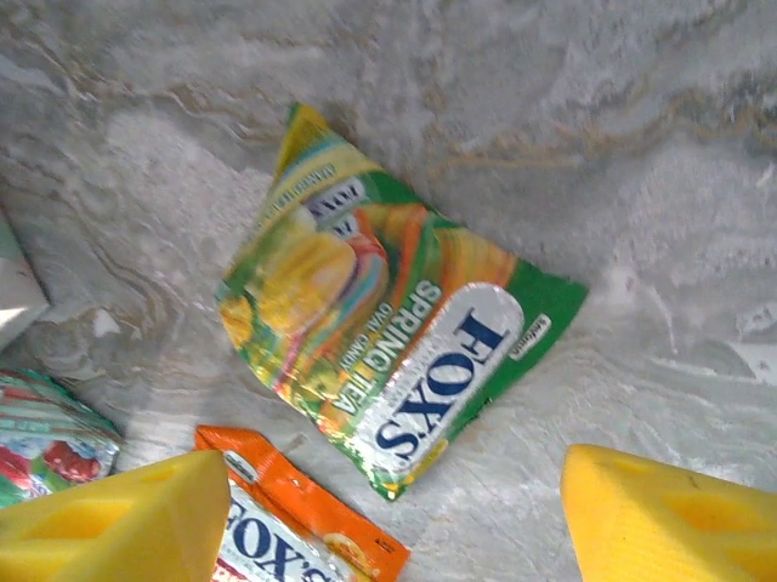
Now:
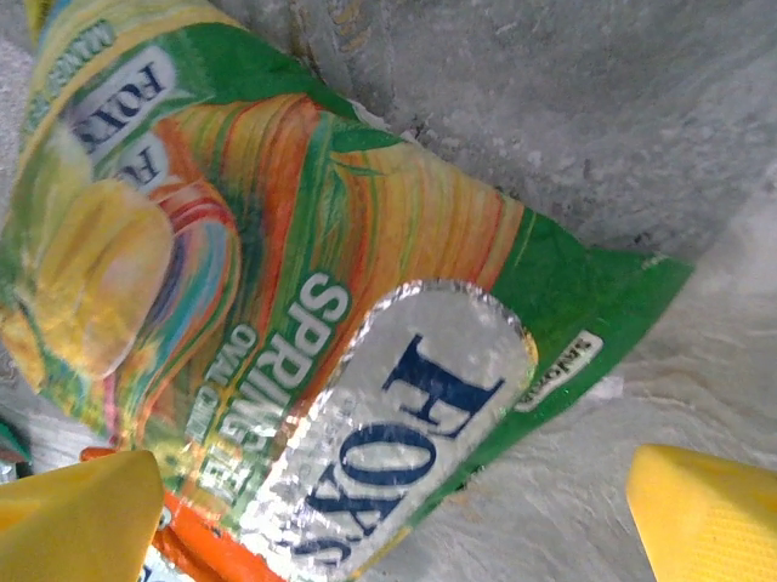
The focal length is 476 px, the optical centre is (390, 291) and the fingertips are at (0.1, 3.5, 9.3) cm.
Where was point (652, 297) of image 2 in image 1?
[572, 300]
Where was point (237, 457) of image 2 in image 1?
[368, 378]
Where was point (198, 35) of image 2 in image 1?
[373, 174]
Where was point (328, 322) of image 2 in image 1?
[429, 302]
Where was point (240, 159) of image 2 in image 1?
[392, 229]
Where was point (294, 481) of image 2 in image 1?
[398, 390]
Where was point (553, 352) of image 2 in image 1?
[529, 321]
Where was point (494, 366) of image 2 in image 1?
[505, 323]
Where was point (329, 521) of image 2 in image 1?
[411, 420]
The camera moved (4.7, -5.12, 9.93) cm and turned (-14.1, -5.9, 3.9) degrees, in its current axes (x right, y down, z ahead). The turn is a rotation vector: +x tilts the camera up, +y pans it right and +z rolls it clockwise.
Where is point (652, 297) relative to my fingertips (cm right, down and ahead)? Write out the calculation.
Match in image 1: (572, 300)
Lens distortion: small
With the camera's turn undone = (572, 300) rotated by (14.1, 5.9, -3.9) degrees = (634, 163)
Parallax in y = 163 - 297 = -134 px
Pixels from centre = 163 - 291 = -128 px
Depth = (focal length * move down - pixels from centre * move ahead) / parallax = (476 * (-5.12) - (-128) * 9.93) / (-134) = (-2437.12 - (-1271.04)) / (-134) = -1166.08 / (-134) = 8.7 cm
Right of the camera = (x - centre x) * depth / focal length = (652 - 390) * 8.7 / 476 = 4.8 cm
Down from the camera = (y - centre y) * depth / focal length = (297 - 291) * 8.7 / 476 = 0.1 cm
Offset = (right, down, depth) - fingertips = (4.8, 0.1, 8.7) - (0.1, 3.5, 9.3) = (4.7, -3.4, -0.6) cm
Between the fingers? no
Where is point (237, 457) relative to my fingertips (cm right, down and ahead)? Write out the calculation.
Match in image 1: (368, 378)
Lens distortion: small
With the camera's turn undone = (368, 378) rotated by (14.1, 5.9, -3.9) degrees = (419, 259)
Parallax in y = 259 - 457 = -198 px
Pixels from centre = 259 - 291 = -32 px
Depth = (focal length * move down - pixels from centre * move ahead) / parallax = (476 * (-5.12) - (-32) * 9.93) / (-198) = (-2437.12 - (-317.76)) / (-198) = -2119.36 / (-198) = 10.7 cm
Right of the camera = (x - centre x) * depth / focal length = (237 - 390) * 10.7 / 476 = -3.4 cm
Down from the camera = (y - centre y) * depth / focal length = (457 - 291) * 10.7 / 476 = 3.7 cm
Offset = (right, down, depth) - fingertips = (-3.4, 3.7, 10.7) - (0.1, 3.5, 9.3) = (-3.5, 0.2, 1.4) cm
Between the fingers? maybe
